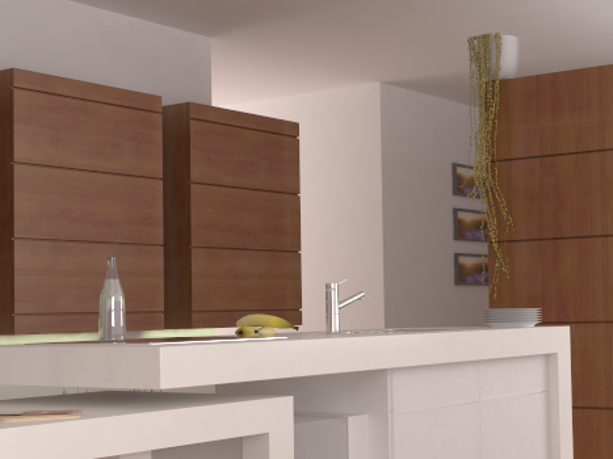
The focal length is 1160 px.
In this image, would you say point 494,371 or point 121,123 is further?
point 121,123

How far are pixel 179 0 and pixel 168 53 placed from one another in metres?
0.59

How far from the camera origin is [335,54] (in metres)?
7.40

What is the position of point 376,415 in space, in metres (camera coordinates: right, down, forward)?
(0.22, 0.58, 3.60)

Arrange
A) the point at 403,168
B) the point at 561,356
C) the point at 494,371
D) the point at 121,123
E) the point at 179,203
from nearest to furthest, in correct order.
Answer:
the point at 494,371 < the point at 561,356 < the point at 121,123 < the point at 179,203 < the point at 403,168

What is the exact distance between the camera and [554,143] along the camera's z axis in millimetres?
5484

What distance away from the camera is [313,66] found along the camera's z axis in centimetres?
775

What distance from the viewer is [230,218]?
6.46 meters

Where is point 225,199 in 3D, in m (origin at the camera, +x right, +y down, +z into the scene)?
(-0.44, -0.16, 6.44)

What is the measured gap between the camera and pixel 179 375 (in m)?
2.82

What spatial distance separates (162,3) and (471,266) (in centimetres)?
385

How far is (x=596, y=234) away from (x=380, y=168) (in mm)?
3074

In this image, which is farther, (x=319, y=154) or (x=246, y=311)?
(x=319, y=154)

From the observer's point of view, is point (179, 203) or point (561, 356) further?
point (179, 203)

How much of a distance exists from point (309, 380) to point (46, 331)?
2.07m

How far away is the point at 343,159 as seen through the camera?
8.46 m

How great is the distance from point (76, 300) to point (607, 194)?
253cm

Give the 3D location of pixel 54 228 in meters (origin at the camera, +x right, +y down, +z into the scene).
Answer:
(-1.15, 0.00, 5.54)

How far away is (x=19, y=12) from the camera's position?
5.93m

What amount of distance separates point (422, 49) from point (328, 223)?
1760 mm

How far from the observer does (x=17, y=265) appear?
5.37 meters

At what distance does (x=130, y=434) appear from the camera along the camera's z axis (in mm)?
2746

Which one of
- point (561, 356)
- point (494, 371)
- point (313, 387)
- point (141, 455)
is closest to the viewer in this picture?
point (141, 455)
